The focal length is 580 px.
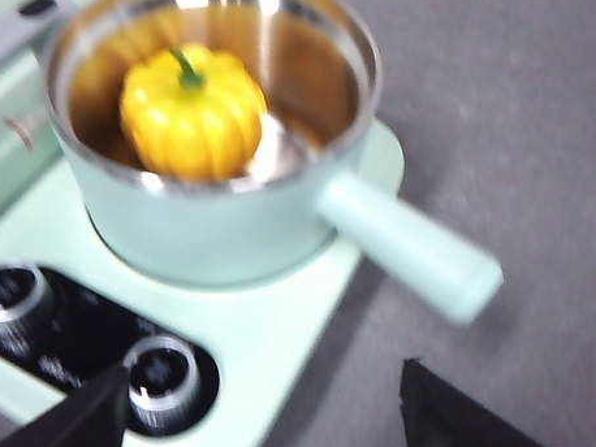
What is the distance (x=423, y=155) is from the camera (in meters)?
0.44

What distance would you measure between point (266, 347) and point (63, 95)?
0.15 meters

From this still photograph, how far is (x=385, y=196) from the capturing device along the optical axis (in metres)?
0.26

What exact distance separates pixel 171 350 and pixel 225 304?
0.04 metres

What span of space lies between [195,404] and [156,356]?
0.03 meters

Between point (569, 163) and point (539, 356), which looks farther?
point (569, 163)

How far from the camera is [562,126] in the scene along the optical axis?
466 mm

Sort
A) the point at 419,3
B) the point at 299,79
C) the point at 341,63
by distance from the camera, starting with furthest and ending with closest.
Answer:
the point at 419,3 → the point at 299,79 → the point at 341,63

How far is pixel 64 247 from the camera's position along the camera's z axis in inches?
12.09

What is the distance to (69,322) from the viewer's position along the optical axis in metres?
0.28

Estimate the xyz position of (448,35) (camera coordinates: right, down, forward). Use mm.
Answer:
(129, -163, 524)

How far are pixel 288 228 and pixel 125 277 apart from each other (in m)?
0.09

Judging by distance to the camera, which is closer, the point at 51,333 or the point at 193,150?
the point at 51,333

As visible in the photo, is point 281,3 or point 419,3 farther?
point 419,3

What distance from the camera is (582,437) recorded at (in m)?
0.33

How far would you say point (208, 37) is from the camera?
1.100 ft

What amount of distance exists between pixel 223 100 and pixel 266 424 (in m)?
0.17

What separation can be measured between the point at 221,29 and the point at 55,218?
0.14 meters

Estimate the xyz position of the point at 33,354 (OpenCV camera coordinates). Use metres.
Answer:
(-0.125, 0.062, 0.269)

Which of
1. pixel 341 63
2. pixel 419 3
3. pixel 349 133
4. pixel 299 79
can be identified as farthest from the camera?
pixel 419 3

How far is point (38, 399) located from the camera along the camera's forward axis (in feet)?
0.85

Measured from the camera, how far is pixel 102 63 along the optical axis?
30.4cm

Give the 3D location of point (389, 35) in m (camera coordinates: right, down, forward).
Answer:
(0.079, -0.162, 0.520)
